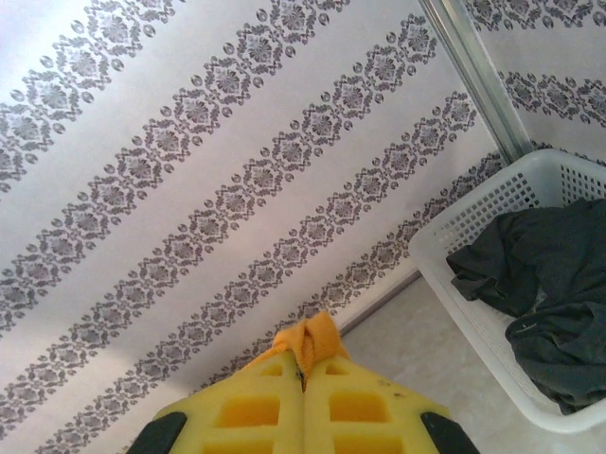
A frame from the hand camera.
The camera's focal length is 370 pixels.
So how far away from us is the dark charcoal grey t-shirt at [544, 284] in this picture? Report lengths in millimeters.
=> It's roughly 491mm from the lens.
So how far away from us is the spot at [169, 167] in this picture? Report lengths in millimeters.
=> It's roughly 542mm from the lens.
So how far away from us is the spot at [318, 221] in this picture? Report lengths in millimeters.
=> It's roughly 628mm from the lens.
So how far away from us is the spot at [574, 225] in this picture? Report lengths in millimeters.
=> It's roughly 493mm from the lens.
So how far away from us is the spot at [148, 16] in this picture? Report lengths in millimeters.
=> It's roughly 454mm from the lens.
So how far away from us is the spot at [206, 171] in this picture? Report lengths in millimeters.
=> It's roughly 555mm from the lens.
